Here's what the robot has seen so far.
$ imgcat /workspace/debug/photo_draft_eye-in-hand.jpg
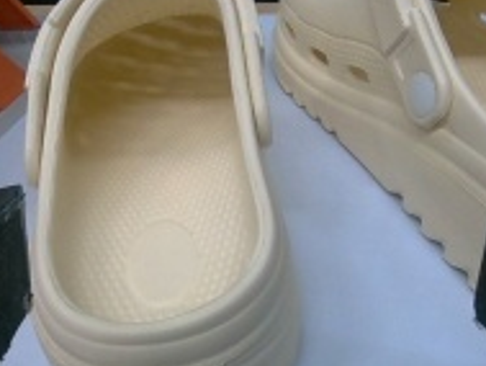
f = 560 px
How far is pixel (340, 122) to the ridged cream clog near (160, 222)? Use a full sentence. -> The actual distance between pixel (340, 122) and the ridged cream clog near (160, 222) is close to 116 mm.
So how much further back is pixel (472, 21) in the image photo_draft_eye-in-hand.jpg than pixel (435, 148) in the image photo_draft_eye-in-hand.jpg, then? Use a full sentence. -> How much farther pixel (472, 21) in the image photo_draft_eye-in-hand.jpg is than pixel (435, 148) in the image photo_draft_eye-in-hand.jpg from the camera: 99 mm.
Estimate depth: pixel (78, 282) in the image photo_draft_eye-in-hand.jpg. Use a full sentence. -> Looking through the camera, pixel (78, 282) in the image photo_draft_eye-in-hand.jpg is about 173 mm away.
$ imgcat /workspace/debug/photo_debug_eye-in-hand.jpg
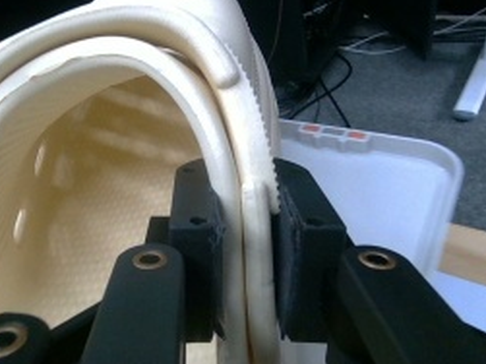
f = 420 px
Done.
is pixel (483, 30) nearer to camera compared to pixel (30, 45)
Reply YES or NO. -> NO.
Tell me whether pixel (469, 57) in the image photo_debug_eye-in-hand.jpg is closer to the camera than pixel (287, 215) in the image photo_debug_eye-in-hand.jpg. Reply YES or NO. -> NO.
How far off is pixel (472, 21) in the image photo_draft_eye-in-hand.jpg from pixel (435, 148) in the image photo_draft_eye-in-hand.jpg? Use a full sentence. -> The direct distance between pixel (435, 148) in the image photo_draft_eye-in-hand.jpg and pixel (472, 21) in the image photo_draft_eye-in-hand.jpg works out to 134 mm.
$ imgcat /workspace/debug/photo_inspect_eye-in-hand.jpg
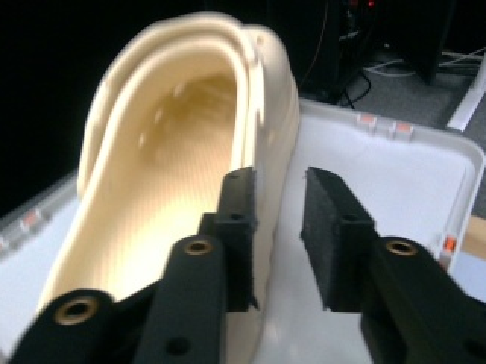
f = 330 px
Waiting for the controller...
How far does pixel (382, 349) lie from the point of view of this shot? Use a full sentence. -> The z-distance from the camera to pixel (382, 349) is 64 mm.
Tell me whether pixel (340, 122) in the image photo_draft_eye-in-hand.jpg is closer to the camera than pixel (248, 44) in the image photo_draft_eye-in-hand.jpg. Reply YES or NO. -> NO.
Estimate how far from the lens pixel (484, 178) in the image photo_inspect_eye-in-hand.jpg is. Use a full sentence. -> Along the camera's viewing axis, pixel (484, 178) in the image photo_inspect_eye-in-hand.jpg is 1195 mm out.
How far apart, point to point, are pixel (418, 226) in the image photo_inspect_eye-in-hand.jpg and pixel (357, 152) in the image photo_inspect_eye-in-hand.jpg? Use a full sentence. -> A string stretched from pixel (418, 226) in the image photo_inspect_eye-in-hand.jpg to pixel (357, 152) in the image photo_inspect_eye-in-hand.jpg would measure 72 mm.
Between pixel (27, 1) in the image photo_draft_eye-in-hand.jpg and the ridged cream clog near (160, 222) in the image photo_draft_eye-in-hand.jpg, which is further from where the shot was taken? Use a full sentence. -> Looking at the ridged cream clog near (160, 222) in the image photo_draft_eye-in-hand.jpg and pixel (27, 1) in the image photo_draft_eye-in-hand.jpg, the one further back is pixel (27, 1) in the image photo_draft_eye-in-hand.jpg.
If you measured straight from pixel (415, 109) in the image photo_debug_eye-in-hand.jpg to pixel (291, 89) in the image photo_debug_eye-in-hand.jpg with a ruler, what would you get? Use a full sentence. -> The estimated distance from pixel (291, 89) in the image photo_debug_eye-in-hand.jpg to pixel (415, 109) in the image photo_debug_eye-in-hand.jpg is 466 mm.
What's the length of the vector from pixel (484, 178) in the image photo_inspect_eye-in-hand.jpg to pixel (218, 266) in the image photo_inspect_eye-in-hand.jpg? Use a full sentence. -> The Euclidean distance from pixel (484, 178) in the image photo_inspect_eye-in-hand.jpg to pixel (218, 266) in the image photo_inspect_eye-in-hand.jpg measures 1441 mm.
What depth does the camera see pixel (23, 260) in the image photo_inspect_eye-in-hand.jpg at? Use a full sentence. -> Pixel (23, 260) in the image photo_inspect_eye-in-hand.jpg lies at roughly 216 mm from the camera.
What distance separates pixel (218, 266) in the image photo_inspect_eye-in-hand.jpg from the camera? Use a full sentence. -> From where the picture was taken, pixel (218, 266) in the image photo_inspect_eye-in-hand.jpg is about 68 mm away.
